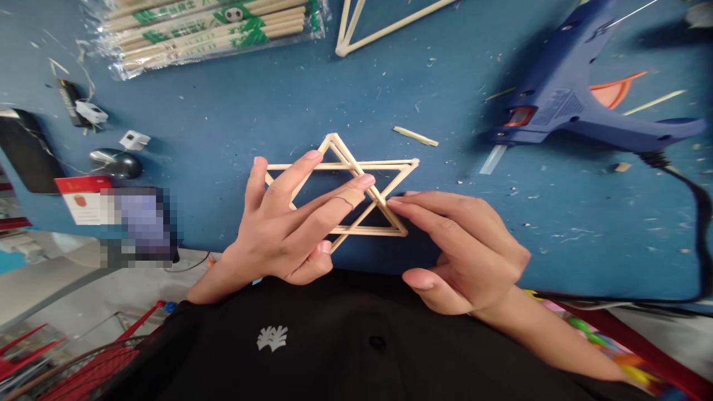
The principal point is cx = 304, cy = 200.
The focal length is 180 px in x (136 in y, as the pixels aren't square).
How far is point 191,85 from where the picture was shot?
0.189 m

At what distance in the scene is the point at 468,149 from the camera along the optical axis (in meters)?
0.163

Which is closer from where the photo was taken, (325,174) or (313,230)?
(313,230)

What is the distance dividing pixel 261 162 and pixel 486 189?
0.216 m

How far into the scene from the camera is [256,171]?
15.9 cm

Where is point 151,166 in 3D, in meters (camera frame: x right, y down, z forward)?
(-0.203, -0.060, 0.237)

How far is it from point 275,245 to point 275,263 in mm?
30

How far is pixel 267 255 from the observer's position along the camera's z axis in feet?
0.509

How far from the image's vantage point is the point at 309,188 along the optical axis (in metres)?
0.202

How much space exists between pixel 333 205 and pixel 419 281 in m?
0.082

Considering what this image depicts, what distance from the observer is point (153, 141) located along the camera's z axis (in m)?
0.222

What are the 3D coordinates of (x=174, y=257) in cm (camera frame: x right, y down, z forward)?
(-20.2, 11.9, 27.9)

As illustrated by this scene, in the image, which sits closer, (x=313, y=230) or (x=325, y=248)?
(x=313, y=230)

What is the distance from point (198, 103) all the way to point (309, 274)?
0.255 m

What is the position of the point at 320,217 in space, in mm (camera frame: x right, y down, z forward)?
(10, 15, 118)

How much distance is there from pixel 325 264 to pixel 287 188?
0.088 meters

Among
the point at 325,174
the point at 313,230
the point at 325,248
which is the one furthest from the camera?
the point at 325,174

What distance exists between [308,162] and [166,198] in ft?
0.822

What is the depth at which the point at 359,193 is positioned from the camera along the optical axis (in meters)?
0.133

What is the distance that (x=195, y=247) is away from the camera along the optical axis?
0.273m

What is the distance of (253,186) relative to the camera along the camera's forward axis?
161mm

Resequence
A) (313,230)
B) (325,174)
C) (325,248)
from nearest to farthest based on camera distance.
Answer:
(313,230) → (325,248) → (325,174)
